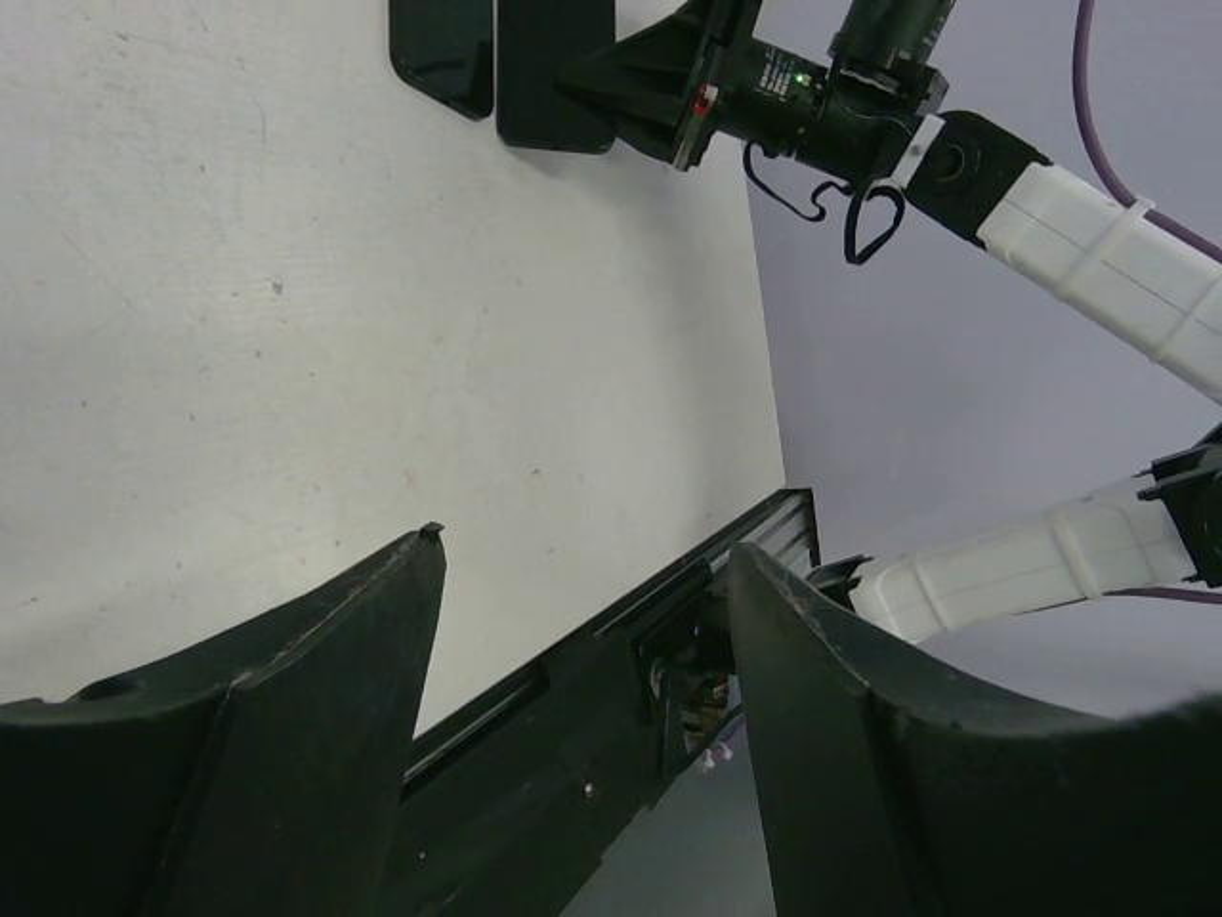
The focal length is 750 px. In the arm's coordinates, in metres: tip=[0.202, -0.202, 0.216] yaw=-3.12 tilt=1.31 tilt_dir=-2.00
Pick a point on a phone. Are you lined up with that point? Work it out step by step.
Phone: at (440, 37)
Going straight down, the gripper lands at: (102, 565)
Gap right in the image ≈ 0.125 m
Gap up in the image ≈ 0.286 m
Image right, in the arm's axes = (cos(yaw), sin(yaw)) = (cos(-3.12), sin(-3.12)) = (-1.000, -0.022)
Image up, in the arm's axes = (-sin(yaw), cos(yaw)) = (0.022, -1.000)
Move = gap right × image right + gap up × image up = 0.125 × (-1.000, -0.022) + 0.286 × (0.022, -1.000) = (-0.119, -0.289) m
Target = tip + move = (0.202, -0.202) + (-0.119, -0.289) = (0.083, -0.491) m
Length of the move = √((-0.119)² + (-0.289)²) = 0.313 m
Lined up (within 0.02 m)? 0.313 ≥ 0.02, so no
